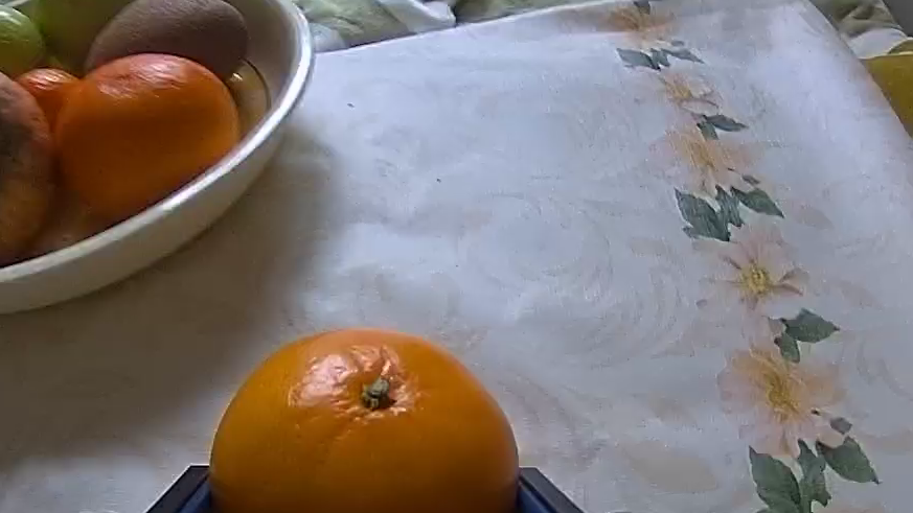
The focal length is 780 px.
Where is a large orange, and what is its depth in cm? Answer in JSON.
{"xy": [361, 473], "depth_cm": 11.2}
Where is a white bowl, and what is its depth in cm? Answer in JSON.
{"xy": [280, 44], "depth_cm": 26.3}
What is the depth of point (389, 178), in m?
0.25
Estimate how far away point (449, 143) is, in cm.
26.2
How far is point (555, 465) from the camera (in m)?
0.18
